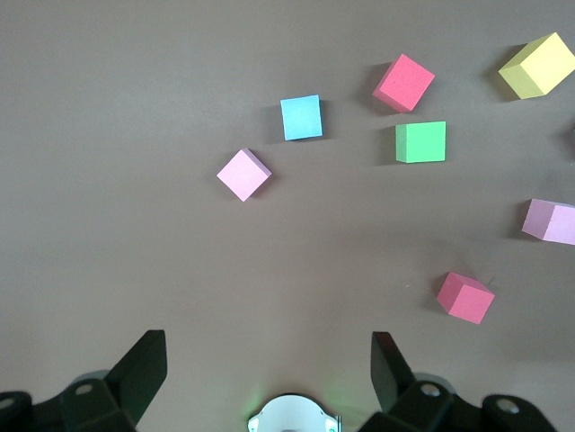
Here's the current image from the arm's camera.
From where this photo was taken, how far away is the point at (193, 206)? Reply in plain English.
I'd estimate 0.642 m.
Depth estimate for the point at (406, 297), please. Reply in plain English.
Estimated at 0.667 m.
How far is the point at (202, 358) from me, looking through this camera? Reply in plain English.
Depth: 0.716 m.
How far is the point at (456, 412) from where the picture was taken? Reply in plain English.
The camera is 0.100 m from the point at (456, 412).
Depth to the point at (420, 307), please. Reply in plain English.
I'd say 0.670 m.
